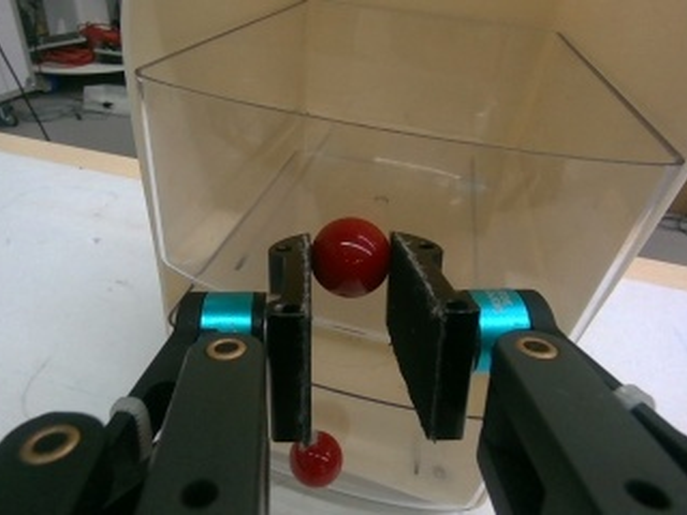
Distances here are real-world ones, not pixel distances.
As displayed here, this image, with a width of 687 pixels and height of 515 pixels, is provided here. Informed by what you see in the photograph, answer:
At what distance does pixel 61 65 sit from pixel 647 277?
108.21 inches

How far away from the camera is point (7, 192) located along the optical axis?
1.155 feet

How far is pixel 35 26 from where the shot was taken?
7.688ft

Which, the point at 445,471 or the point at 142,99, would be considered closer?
the point at 142,99

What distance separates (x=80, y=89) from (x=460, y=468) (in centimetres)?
278.0

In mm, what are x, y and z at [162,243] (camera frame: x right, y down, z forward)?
(-56, -4, 140)

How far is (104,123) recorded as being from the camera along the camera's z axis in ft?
6.688

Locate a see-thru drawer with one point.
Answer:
(406, 194)

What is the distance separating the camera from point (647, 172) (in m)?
0.104

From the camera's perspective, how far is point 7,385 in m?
0.213

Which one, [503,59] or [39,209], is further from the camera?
[39,209]

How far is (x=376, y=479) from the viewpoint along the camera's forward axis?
0.180 m

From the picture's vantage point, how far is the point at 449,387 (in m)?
0.079

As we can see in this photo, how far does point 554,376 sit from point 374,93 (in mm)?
224

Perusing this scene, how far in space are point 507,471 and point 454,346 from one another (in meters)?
0.019

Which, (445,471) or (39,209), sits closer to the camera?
(445,471)

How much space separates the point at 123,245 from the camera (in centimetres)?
31.4

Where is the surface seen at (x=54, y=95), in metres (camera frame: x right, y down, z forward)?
(-1.476, -0.831, 2.252)
